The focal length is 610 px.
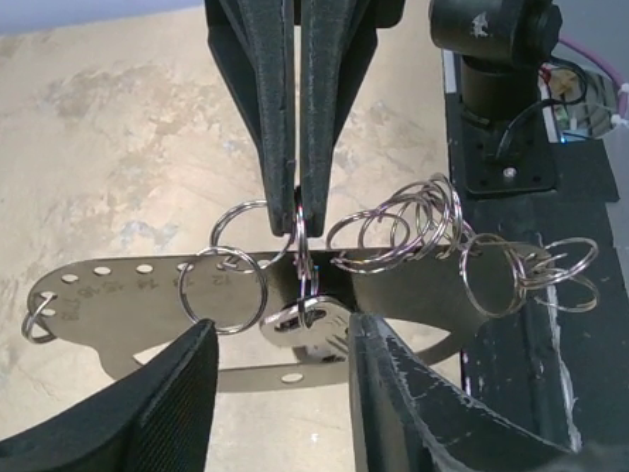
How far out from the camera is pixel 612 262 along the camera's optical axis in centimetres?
42.5

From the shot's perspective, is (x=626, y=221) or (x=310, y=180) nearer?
(x=310, y=180)

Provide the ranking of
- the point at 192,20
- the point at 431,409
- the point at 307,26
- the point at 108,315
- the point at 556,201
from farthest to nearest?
the point at 192,20 > the point at 556,201 > the point at 108,315 > the point at 307,26 > the point at 431,409

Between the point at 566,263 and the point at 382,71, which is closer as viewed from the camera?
the point at 566,263

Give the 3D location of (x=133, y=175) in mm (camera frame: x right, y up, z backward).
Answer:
(-175, 58, -589)

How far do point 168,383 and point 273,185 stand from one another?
5.5 centimetres

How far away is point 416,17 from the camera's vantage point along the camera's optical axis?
649 millimetres

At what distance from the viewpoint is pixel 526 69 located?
0.442 m

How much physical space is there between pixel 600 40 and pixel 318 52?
52.5 centimetres

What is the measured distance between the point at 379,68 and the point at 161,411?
0.560m

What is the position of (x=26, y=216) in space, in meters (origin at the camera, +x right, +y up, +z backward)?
(-0.278, 0.019, -0.588)

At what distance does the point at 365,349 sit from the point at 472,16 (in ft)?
1.166

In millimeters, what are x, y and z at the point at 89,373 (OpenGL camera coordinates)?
(-171, -105, -466)

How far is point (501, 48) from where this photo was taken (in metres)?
0.416

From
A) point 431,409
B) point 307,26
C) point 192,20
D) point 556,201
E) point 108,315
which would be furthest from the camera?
point 192,20

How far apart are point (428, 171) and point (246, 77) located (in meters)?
0.368

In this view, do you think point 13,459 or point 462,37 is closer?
point 13,459

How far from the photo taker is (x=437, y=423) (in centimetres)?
8.4

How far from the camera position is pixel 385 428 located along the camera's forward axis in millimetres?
93

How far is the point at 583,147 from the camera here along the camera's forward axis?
48.9cm

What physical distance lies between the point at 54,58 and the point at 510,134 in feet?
1.851

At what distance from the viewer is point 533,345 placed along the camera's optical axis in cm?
40.5

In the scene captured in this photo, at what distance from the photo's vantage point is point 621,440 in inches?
14.03
